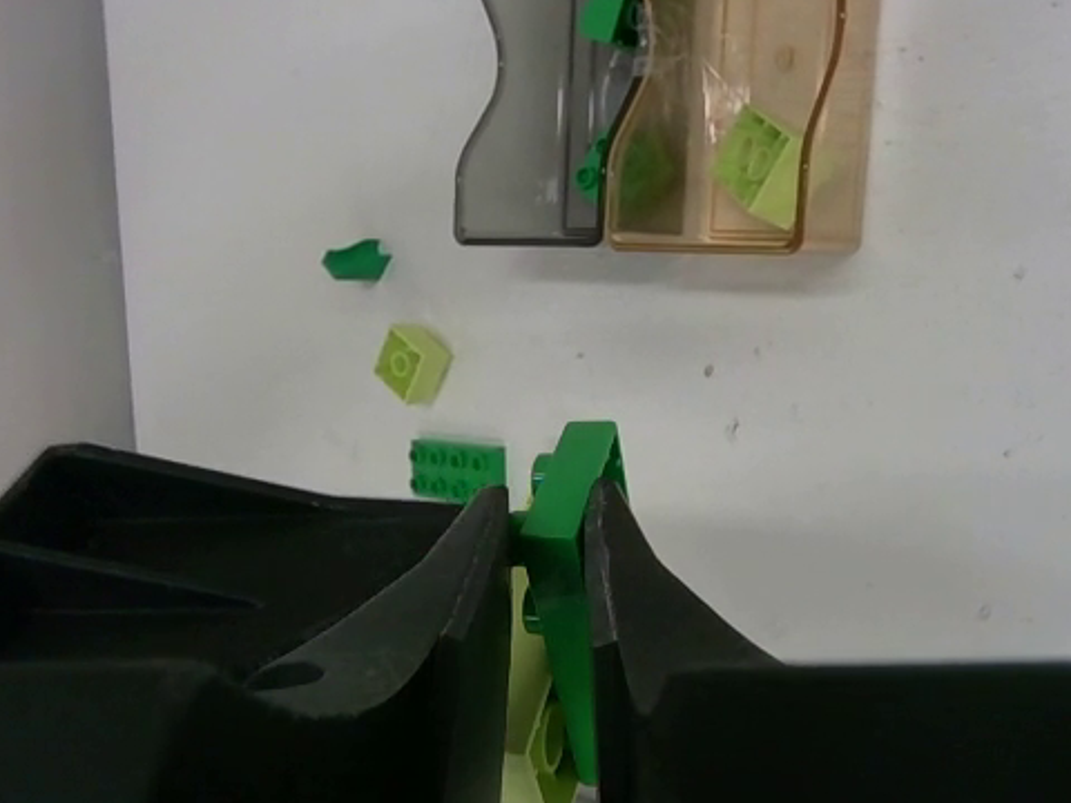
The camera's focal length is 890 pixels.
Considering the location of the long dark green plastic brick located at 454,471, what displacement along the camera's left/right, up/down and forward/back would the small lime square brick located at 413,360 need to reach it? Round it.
Right: 1 inch, then down: 2 inches, then forward: 0 inches.
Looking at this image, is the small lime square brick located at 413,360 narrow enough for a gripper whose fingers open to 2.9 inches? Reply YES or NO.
YES.
